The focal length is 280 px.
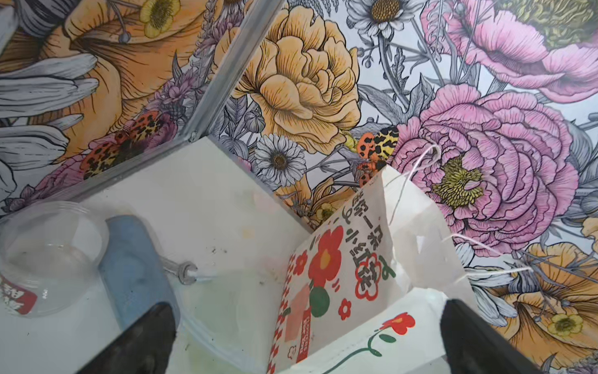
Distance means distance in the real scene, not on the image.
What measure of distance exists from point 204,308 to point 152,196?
7.40 inches

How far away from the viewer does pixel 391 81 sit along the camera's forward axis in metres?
0.500

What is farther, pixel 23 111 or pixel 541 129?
pixel 541 129

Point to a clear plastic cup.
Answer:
(49, 256)

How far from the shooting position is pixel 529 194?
1.662ft

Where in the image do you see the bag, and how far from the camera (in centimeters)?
[374,345], 35.6 centimeters

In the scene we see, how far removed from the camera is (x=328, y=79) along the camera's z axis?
53.5 cm

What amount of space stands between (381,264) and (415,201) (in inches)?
5.88

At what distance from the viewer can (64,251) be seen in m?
0.353

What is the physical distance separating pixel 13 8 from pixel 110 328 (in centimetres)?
30.7

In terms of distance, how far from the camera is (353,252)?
1.206ft

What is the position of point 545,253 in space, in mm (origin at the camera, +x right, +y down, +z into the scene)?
(491, 122, 542)

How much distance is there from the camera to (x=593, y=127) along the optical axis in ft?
1.423

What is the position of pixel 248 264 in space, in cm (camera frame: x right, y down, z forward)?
(-8.8, 12.4, 50.5)

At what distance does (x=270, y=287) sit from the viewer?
1.662 ft

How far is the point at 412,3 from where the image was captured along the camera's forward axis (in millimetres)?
438

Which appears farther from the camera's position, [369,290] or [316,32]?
[316,32]

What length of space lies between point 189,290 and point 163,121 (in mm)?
298

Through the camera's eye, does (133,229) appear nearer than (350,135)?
Yes
